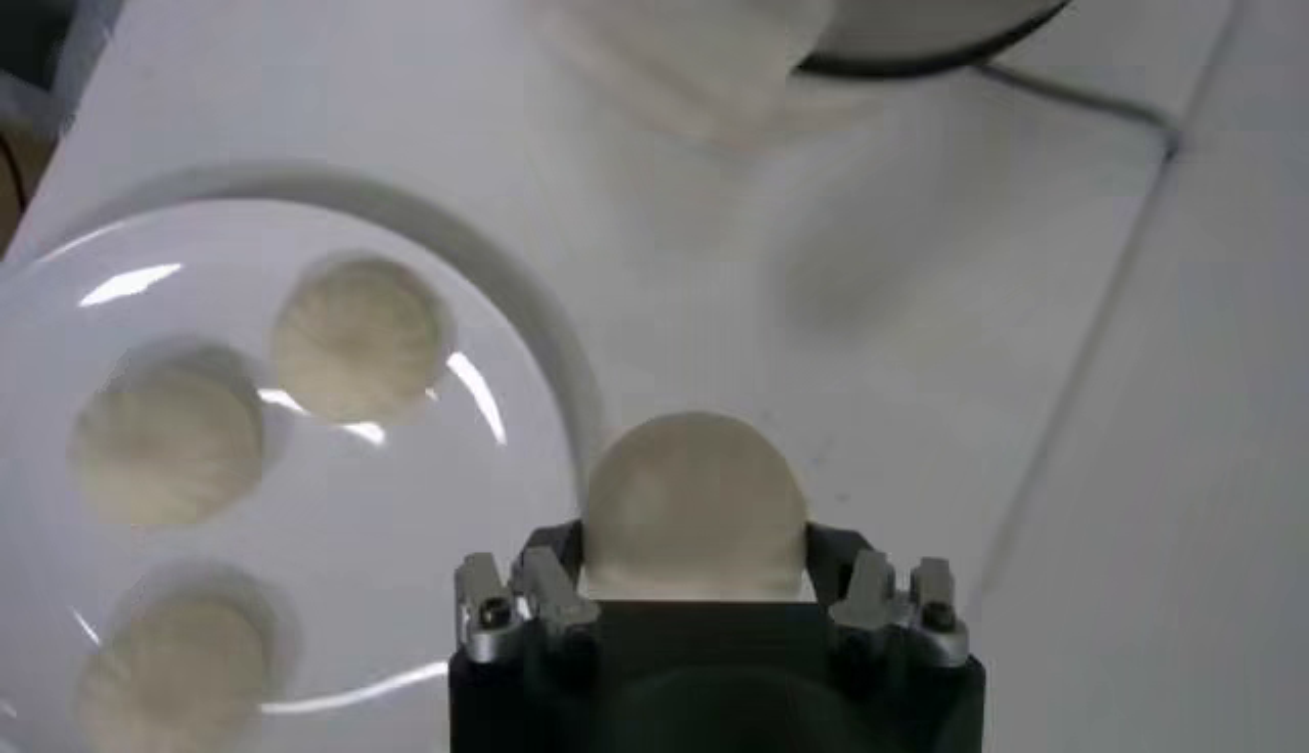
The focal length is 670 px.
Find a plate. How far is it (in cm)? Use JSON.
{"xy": [379, 500], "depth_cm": 38.0}
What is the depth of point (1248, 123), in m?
0.467
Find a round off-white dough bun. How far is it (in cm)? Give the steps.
Location: (356, 332)
Endpoints: (273, 341), (440, 341)
Size in pixels = 440 - 273 = 167 px
Actual size ≈ 8.4 cm
Distance from the camera = focal length × actual size / size in pixels = 670 × 8.4 / 167 = 33.7 cm
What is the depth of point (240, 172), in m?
0.356
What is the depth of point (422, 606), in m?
0.388
